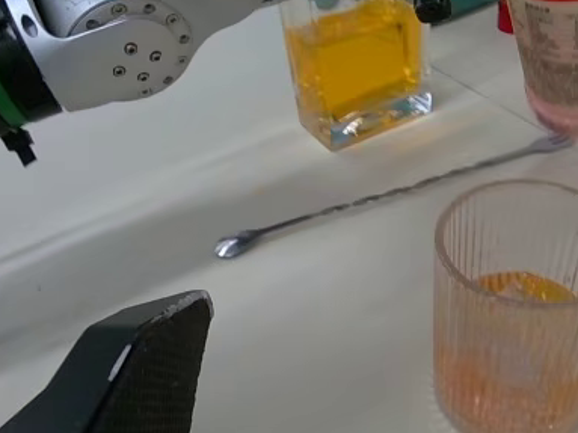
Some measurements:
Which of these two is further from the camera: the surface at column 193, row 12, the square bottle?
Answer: The square bottle
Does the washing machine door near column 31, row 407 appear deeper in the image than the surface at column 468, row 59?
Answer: No washing machine door in this image
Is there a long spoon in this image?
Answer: Yes
